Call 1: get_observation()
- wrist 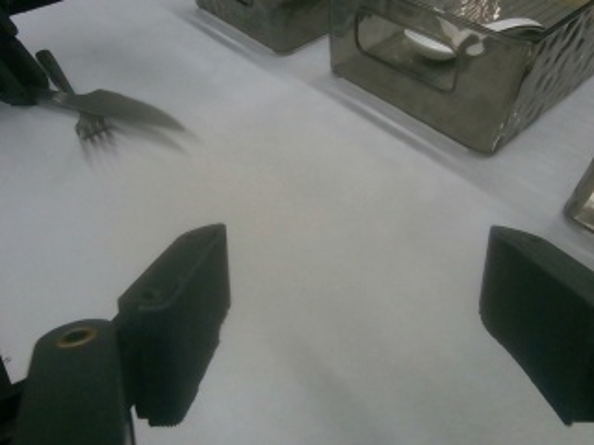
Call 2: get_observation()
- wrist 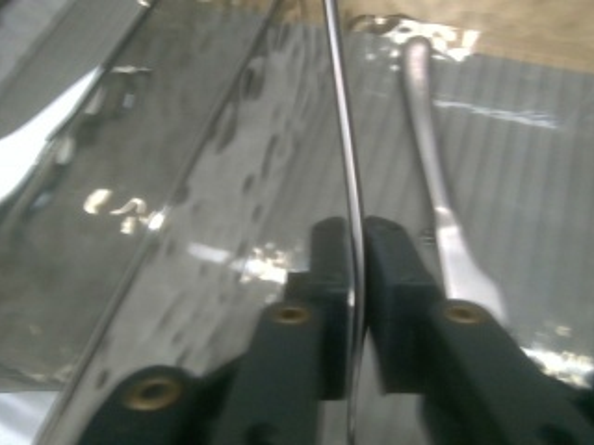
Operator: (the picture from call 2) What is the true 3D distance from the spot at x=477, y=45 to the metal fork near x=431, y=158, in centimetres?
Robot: Around 7.7 centimeters.
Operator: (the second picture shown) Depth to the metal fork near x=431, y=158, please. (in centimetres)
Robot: Around 19.2 centimeters.
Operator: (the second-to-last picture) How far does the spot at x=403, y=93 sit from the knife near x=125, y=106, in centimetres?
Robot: Around 21.1 centimeters.
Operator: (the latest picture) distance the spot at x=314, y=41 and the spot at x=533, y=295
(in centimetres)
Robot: Around 17.6 centimeters.
